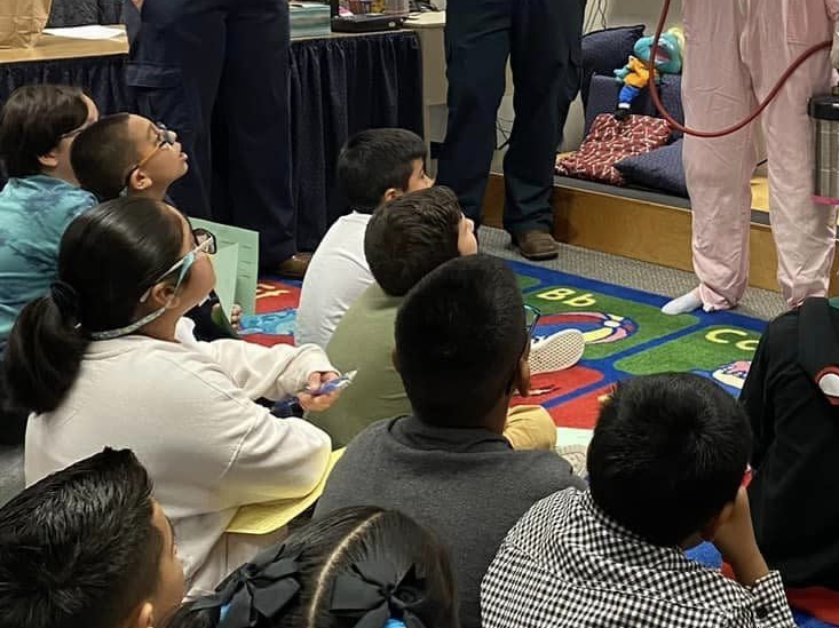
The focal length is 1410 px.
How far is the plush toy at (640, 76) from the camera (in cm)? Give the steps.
Edges: (679, 30), (618, 112)
True size ≈ 37.2 cm
Apparent size = sqrt((679 - 618)^2 + (112 - 30)^2) = 102 px
Depth = focal length * true size / apparent size = 1410 * 37.2 / 102 = 514.2 cm
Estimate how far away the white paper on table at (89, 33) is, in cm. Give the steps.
Edges: (44, 33), (125, 33)
True size ≈ 25.8 cm
Apparent size = 125 - 44 = 81 px
Depth = focal length * true size / apparent size = 1410 * 25.8 / 81 = 449.1 cm
